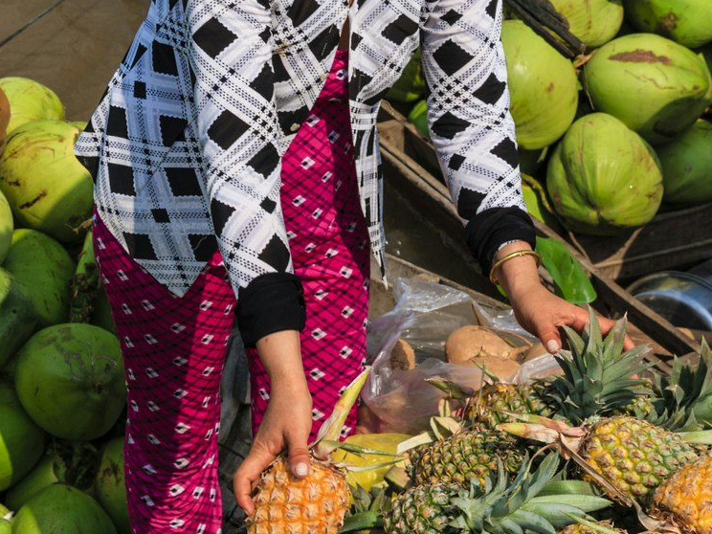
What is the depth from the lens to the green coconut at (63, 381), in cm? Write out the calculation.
Opposite edges: (72, 322), (72, 440)
True size across the line of sight ≈ 25.4 cm
Apparent size = 440 − 322 = 118 px
Focal length ≈ 1460 px
Depth = focal length × true size ÷ apparent size = 1460 × 25.4 ÷ 118 = 314.3 cm
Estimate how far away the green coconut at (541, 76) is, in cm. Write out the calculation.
Opposite edges: (522, 21), (536, 150)
True size across the line of sight ≈ 38.2 cm
Apparent size = √((536 − 522)² + (150 − 21)²) = 130 px
Depth = focal length × true size ÷ apparent size = 1460 × 38.2 ÷ 130 = 429.0 cm
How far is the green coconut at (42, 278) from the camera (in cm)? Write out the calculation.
Opposite edges: (13, 233), (68, 317)
True size across the line of sight ≈ 23.5 cm
Apparent size = √((68 − 13)² + (317 − 233)²) = 100 px
Depth = focal length × true size ÷ apparent size = 1460 × 23.5 ÷ 100 = 343.1 cm
